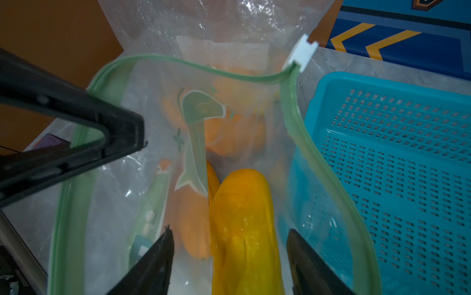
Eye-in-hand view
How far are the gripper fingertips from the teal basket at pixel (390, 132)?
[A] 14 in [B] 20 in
[A]
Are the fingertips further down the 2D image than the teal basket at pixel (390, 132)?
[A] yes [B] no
[A]
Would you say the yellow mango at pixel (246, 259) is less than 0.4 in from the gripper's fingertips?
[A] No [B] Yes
[A]
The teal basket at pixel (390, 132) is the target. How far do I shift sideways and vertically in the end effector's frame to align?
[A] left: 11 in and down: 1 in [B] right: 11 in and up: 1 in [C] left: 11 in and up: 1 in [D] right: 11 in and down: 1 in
[D]
